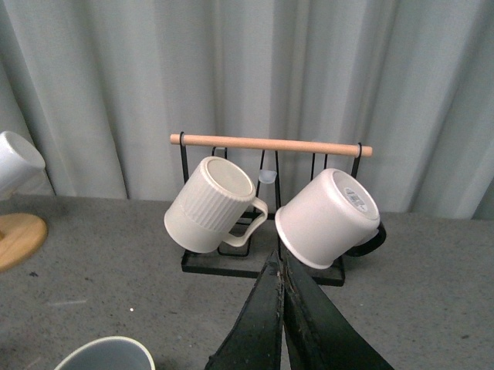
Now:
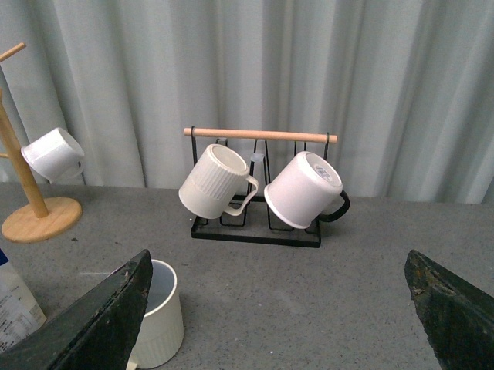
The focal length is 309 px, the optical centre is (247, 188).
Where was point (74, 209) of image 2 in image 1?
[36, 230]
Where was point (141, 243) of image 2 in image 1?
[118, 279]
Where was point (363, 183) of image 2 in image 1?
[389, 196]
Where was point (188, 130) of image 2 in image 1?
[176, 137]
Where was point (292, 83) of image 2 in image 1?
[307, 74]
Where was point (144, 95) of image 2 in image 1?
[122, 88]
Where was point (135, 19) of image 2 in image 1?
out of view
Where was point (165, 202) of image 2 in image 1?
[151, 219]
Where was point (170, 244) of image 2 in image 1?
[154, 281]
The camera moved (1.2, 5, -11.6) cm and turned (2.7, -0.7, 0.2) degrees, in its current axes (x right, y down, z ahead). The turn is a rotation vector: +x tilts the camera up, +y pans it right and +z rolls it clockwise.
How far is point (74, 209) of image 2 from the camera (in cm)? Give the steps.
Match in image 1: (36, 230)
Lens distortion: small
Corrected for the turn = (36, 230) rotated by (-2.7, 0.7, -0.2) degrees = (40, 245)
Shift in y = 245 − 209 = 36 px
Pixels from centre = 245 − 188 = 57 px
Depth = (focal length × move down − pixels from centre × move ahead) / shift = (309 × 5 − 57 × (-11.6)) / 36 = (1545 − (-661.2)) / 36 = 2206.2 / 36 = 61.3 cm
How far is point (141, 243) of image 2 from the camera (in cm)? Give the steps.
Match in image 1: (118, 279)
Lens distortion: small
Corrected for the turn = (118, 279) rotated by (-2.7, 0.7, -0.2) degrees = (121, 295)
Shift in y = 295 − 243 = 52 px
Pixels from centre = 295 − 188 = 107 px
Depth = (focal length × move down − pixels from centre × move ahead) / shift = (309 × 5 − 107 × (-11.6)) / 52 = (1545 − (-1241.2)) / 52 = 2786.2 / 52 = 53.6 cm
